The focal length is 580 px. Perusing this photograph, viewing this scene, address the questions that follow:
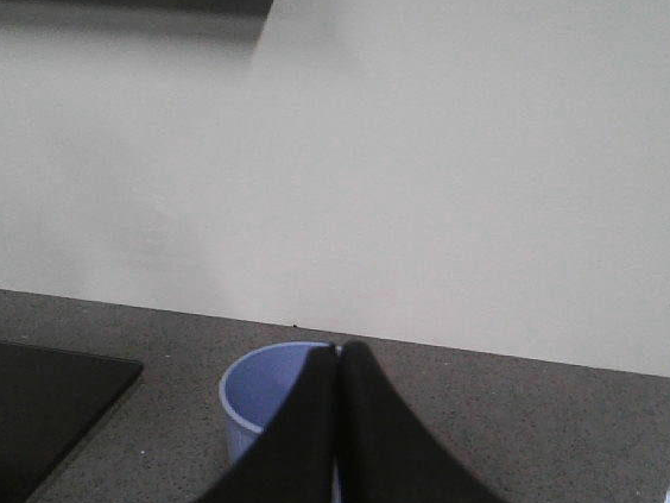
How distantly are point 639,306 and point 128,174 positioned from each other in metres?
0.483

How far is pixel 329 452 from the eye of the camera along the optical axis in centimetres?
7.8

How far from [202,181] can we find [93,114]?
11.9 cm

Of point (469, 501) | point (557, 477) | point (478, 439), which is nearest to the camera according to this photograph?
point (469, 501)

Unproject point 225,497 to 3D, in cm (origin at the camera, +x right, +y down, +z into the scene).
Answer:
(-1.2, 2.7, 6.7)

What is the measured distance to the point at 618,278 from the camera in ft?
1.672

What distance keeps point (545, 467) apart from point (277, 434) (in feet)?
1.227

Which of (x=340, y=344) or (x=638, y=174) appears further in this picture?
(x=340, y=344)

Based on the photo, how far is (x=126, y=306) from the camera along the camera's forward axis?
59.1 cm

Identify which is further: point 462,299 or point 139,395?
point 462,299

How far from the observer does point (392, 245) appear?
1.773 ft

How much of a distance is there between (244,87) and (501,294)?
29.9 cm

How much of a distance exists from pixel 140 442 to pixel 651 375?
1.399 feet

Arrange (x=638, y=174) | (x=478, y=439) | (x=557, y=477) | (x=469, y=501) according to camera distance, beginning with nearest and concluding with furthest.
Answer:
(x=469, y=501) < (x=557, y=477) < (x=478, y=439) < (x=638, y=174)

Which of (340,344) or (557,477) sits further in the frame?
(340,344)

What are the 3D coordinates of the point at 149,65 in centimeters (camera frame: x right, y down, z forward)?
(-16.7, -16.7, 52.3)

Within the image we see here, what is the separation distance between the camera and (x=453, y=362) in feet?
1.708

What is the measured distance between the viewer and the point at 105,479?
1.218ft

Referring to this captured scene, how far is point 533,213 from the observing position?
19.97 inches

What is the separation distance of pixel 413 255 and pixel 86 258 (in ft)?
1.086

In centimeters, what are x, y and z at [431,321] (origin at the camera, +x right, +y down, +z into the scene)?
(9.3, 6.7, 55.7)

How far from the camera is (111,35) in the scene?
520 millimetres

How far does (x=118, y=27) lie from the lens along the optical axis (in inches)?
20.35
